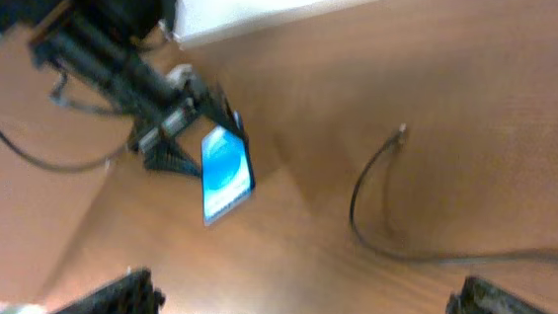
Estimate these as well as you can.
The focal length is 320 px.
tool tip to the phone @ 227,169 along axis = 28.5 centimetres
sideways offset of the phone @ 227,169 from fingertips = Left by 10.2 centimetres
